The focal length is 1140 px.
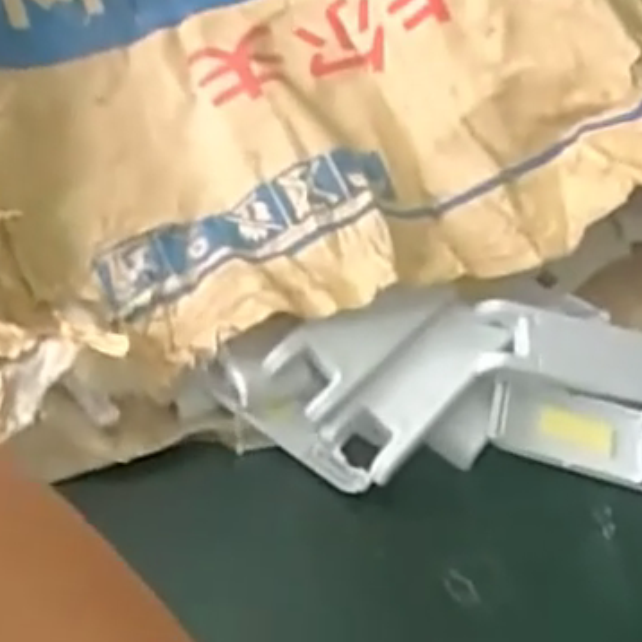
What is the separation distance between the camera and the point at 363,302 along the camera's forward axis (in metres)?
0.549

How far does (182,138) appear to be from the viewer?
62.3 centimetres

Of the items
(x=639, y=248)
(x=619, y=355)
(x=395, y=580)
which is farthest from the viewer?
(x=639, y=248)

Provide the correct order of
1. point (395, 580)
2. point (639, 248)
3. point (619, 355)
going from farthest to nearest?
point (639, 248) > point (619, 355) > point (395, 580)

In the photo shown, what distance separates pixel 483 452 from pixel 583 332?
8.1 centimetres

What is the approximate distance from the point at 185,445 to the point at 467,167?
0.205 metres

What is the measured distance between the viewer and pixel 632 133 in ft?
1.838

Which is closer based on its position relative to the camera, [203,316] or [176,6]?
[203,316]

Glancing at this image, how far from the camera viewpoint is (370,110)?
2.033ft

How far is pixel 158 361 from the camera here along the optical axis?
55.8cm

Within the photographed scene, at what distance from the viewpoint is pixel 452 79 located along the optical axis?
1.935 ft

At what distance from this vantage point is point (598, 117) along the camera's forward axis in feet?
1.885

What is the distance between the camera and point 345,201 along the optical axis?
57.7 cm

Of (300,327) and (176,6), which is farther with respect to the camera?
(176,6)

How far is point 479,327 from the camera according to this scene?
563 millimetres

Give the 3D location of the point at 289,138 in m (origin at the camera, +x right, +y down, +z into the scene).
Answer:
(-0.017, -0.097, 0.603)

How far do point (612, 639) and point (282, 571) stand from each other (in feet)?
0.474

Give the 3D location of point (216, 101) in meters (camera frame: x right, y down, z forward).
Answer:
(-0.058, -0.122, 0.626)

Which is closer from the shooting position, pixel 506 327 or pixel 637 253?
pixel 506 327

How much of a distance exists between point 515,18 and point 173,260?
0.727 feet

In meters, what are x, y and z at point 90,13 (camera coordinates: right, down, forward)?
(-0.139, -0.185, 0.670)

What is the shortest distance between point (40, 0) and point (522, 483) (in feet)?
1.279

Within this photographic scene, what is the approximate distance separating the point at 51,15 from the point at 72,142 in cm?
9.5
